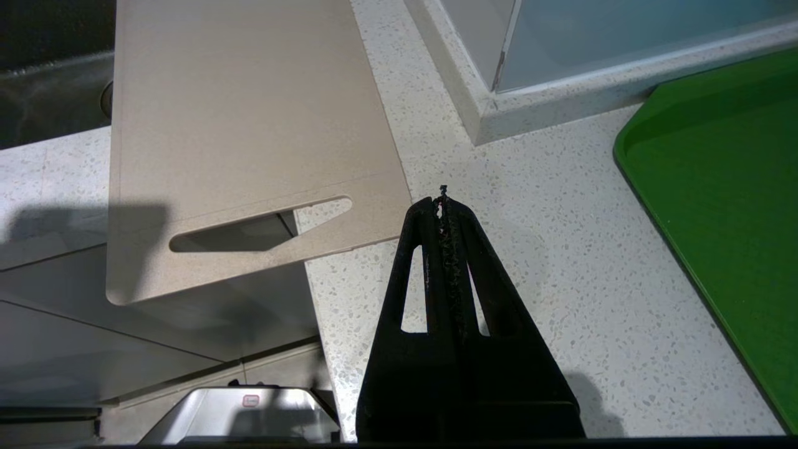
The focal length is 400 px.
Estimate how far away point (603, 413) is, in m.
0.27
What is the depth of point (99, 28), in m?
0.69
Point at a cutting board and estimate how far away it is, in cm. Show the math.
Location: (250, 131)
Opposite edges: (111, 152), (396, 152)
Apparent span = 396 - 111 = 285 px
True span ≈ 24.9 cm
Distance from the camera = focal length · true span / apparent span = 400 · 24.9 / 285 = 34.9 cm
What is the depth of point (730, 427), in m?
0.26
